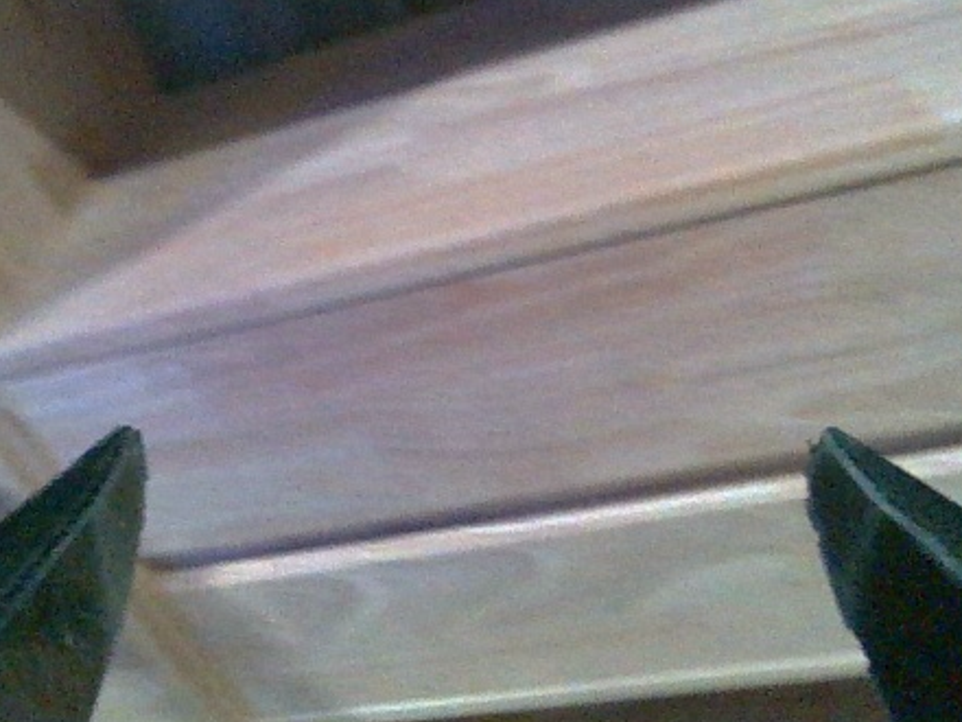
| the bare shelf board at column 576, row 366 distance from lens | 36.9 centimeters |
| the bare shelf board at column 576, row 366 sideways correction | right: 6.6 centimeters |
